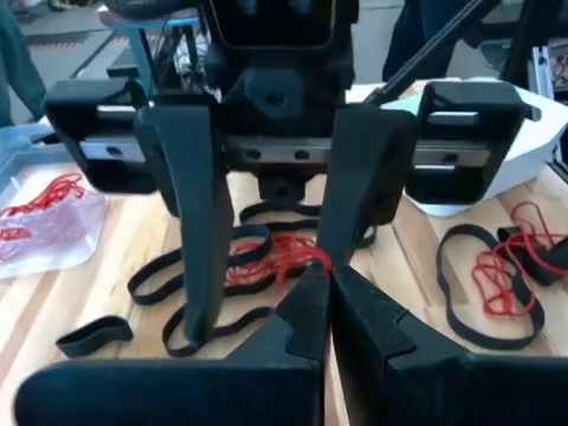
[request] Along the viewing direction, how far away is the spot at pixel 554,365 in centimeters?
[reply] 3.4
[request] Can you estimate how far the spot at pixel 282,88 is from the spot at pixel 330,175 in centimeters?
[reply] 4.3
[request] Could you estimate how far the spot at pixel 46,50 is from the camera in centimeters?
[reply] 375.7
